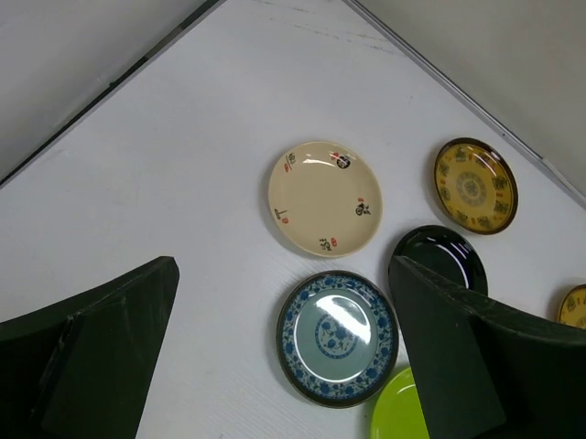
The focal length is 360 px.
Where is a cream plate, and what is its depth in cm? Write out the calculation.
Position in the image: (324, 191)
Endpoints: (325, 142), (325, 256)
Size in the image = 256 - 142 = 114 px
True size ≈ 15.1 cm
Depth = focal length * true size / size in the image = 360 * 15.1 / 114 = 47.7 cm
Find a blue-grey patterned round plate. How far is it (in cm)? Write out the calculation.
Position in the image: (336, 328)
Endpoints: (337, 271), (337, 407)
Size in the image = 407 - 271 = 136 px
True size ≈ 15.0 cm
Depth = focal length * true size / size in the image = 360 * 15.0 / 136 = 39.7 cm
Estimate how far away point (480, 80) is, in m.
0.564
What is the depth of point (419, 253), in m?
0.475
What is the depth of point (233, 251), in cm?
41.0
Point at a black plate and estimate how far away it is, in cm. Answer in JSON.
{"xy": [436, 247], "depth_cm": 48.4}
